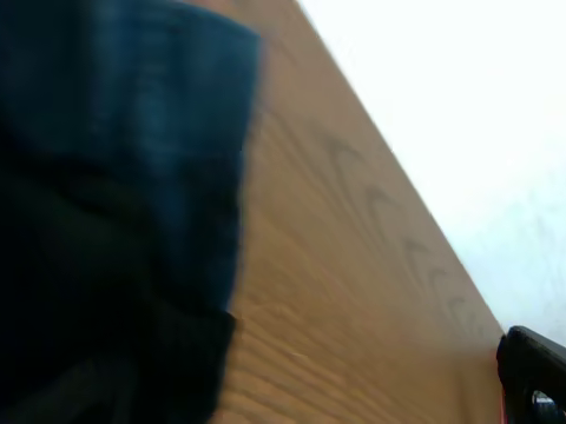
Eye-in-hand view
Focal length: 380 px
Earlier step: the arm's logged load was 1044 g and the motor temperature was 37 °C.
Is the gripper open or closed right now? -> I can't tell, because the gripper's jaws aren't clearly visible in this view.
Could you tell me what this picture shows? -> A blurry, tilted view shows a brown wood-grain surface beside a pale white area, with a dark blue and black fabric-like shape on the left and a small part of a black object at the lower right.
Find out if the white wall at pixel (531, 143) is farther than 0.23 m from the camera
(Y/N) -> Y
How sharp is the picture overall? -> It is quite blurry, especially on the left side.
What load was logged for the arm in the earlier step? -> The logged load was 1044 g.
